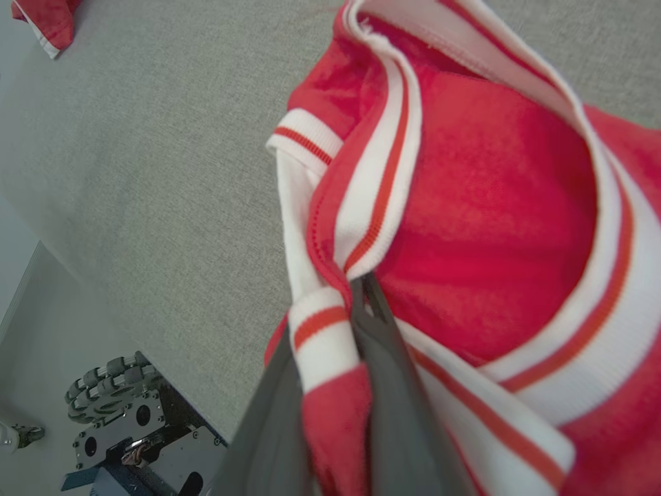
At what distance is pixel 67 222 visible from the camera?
0.268 meters

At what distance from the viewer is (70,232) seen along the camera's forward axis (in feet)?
0.868

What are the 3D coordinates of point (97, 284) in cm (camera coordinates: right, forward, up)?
(-17.1, 24.1, -2.7)

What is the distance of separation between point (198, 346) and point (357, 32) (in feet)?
0.587

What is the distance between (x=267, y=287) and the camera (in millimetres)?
177

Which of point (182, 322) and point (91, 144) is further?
point (91, 144)

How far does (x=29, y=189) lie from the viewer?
0.303 metres

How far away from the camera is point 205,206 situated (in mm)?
207

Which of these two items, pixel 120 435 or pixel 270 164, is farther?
pixel 120 435

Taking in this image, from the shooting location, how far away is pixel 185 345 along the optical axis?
0.202 metres

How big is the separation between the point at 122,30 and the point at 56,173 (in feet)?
0.455

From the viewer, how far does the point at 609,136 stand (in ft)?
0.362

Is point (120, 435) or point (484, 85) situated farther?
point (120, 435)

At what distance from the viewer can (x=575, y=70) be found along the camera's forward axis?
0.435 feet

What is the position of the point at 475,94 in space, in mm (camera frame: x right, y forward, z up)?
(52, 121, 55)

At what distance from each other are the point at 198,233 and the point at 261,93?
0.092m

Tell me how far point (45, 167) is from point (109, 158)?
98mm

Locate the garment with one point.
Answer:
(493, 207)
